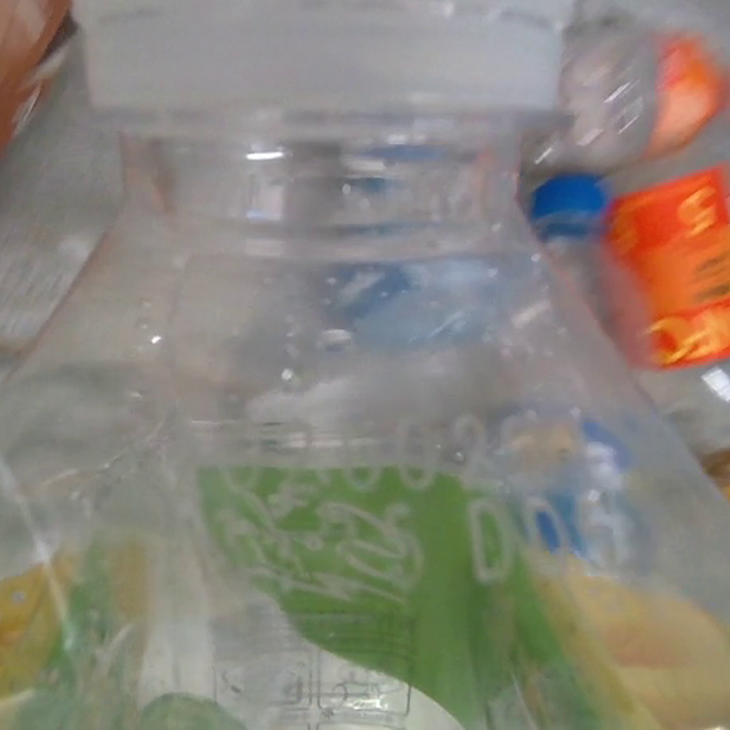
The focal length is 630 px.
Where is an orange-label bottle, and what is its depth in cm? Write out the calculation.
Location: (674, 240)
Opposite edges: (655, 187), (704, 363)
Size in the image = √((704 - 655)² + (363 - 187)²) = 183 px
Actual size ≈ 7.4 cm
Distance = focal length × actual size / size in the image = 630 × 7.4 / 183 = 25.5 cm
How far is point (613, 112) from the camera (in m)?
0.257
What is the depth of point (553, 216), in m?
0.254
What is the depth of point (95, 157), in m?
0.230
